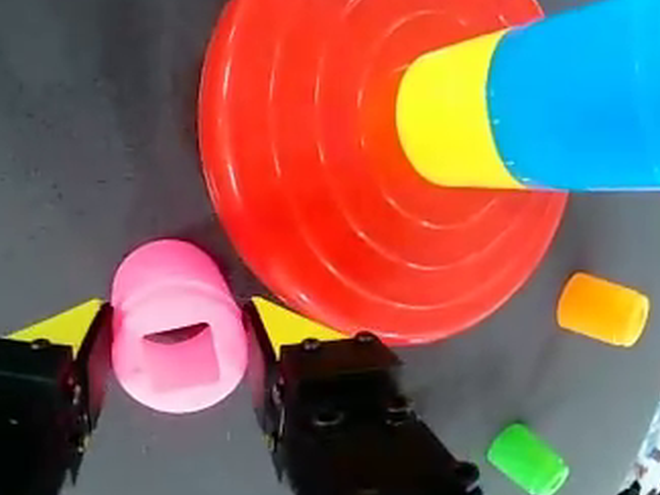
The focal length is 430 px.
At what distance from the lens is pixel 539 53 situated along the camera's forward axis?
85 mm

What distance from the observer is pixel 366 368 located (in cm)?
7.9

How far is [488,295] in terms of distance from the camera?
0.173 m

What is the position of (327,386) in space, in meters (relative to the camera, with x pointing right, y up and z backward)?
(0.001, -0.025, -0.076)

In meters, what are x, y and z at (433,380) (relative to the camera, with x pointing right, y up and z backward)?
(0.054, -0.066, -0.201)

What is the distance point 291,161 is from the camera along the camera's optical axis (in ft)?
0.424

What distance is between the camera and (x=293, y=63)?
4.84 inches

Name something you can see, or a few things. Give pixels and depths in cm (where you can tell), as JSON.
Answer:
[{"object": "blue cylinder", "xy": [606, 90]}, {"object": "yellow cylinder", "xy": [443, 108], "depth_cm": 12.0}]

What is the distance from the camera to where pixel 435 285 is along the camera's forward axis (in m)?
0.159

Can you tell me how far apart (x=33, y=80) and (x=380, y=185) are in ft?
0.412

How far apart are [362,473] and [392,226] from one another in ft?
0.318

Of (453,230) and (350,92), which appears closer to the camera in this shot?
(350,92)

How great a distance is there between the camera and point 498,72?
0.097m

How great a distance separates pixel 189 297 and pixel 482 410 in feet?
0.635

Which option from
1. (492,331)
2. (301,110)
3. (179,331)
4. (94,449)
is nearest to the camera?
(179,331)

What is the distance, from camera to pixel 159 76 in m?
0.129

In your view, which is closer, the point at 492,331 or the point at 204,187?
the point at 204,187

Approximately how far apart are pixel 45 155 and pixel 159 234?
4.9 cm
